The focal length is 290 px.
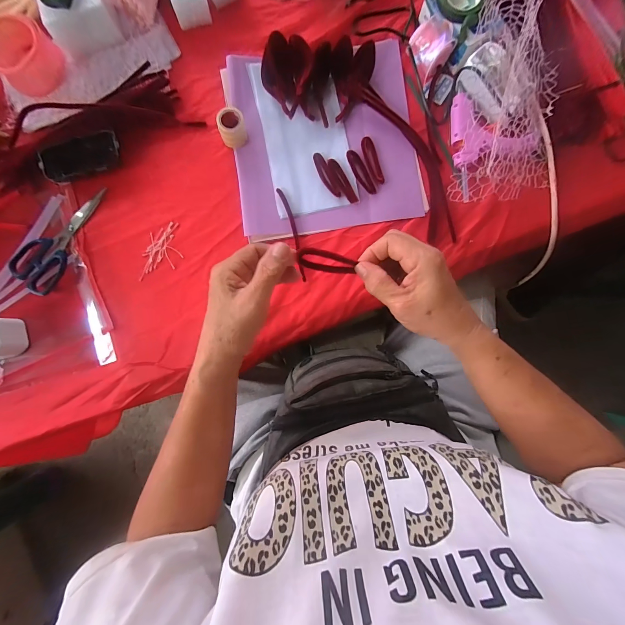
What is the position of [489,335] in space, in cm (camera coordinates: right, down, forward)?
(16.0, 2.1, 26.5)

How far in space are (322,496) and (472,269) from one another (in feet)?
1.211

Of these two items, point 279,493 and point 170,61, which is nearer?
point 279,493

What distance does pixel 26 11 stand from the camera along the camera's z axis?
1.374ft

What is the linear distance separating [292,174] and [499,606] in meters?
0.468

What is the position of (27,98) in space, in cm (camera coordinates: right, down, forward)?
(-42.0, -31.6, 43.2)

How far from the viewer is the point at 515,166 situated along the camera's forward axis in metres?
0.400

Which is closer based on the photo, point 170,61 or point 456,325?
point 456,325

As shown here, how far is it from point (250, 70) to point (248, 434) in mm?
532

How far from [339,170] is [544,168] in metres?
0.284

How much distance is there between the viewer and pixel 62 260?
16.71 inches

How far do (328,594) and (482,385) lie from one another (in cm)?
21.5

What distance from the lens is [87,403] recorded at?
424 mm

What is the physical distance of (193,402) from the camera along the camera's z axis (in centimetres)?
25.6

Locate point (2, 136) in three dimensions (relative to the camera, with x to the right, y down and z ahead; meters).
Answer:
(-0.466, -0.265, 0.442)

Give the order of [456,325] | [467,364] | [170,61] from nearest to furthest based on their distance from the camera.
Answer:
[456,325] → [467,364] → [170,61]

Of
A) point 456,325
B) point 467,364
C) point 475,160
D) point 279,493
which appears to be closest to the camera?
point 279,493

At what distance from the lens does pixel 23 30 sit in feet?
1.335

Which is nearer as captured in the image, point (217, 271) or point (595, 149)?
point (217, 271)

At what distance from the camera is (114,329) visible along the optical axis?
41.2 cm

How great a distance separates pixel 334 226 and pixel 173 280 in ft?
0.813

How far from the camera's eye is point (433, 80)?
427 millimetres

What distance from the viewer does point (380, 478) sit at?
23.7cm
